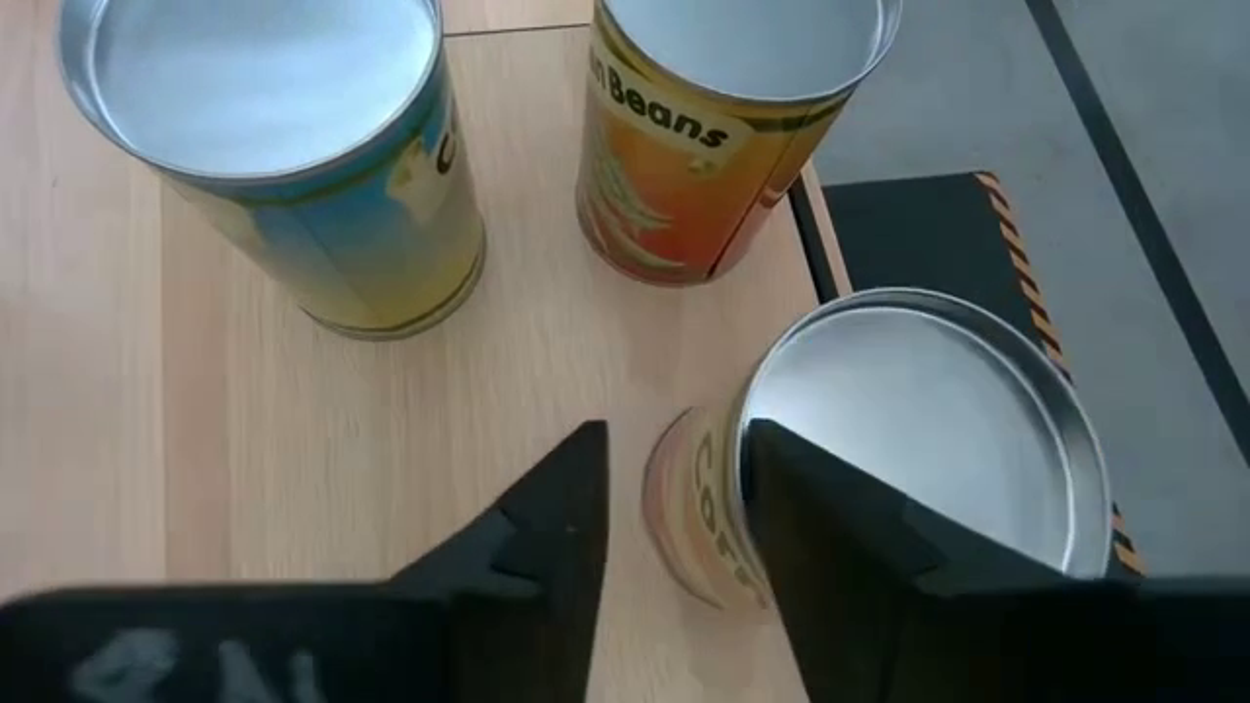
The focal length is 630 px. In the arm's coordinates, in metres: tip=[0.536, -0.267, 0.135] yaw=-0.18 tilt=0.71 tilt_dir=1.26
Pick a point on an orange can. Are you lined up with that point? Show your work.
Orange can: pixel (727, 77)
Going straight down, the gripper lands at: (629, 512)
Gap right in the image ≈ 0.008 m
Gap up in the image ≈ 0.074 m
Image right, in the arm's axes = (cos(yaw), sin(yaw)) = (cos(-0.18), sin(-0.18)) = (0.984, -0.179)
Image up, in the arm's axes = (-sin(yaw), cos(yaw)) = (0.179, 0.984)
Move = gap right × image right + gap up × image up = 0.008 × (0.984, -0.179) + 0.074 × (0.179, 0.984) = (0.021, 0.071) m
Goal = tip + move = (0.536, -0.267) + (0.021, 0.071) = (0.557, -0.196) m
Distance to move = √(0.021² + 0.071²) = 0.074 m
Lined up (within 0.02 m)? 0.074 ≥ 0.02, so no
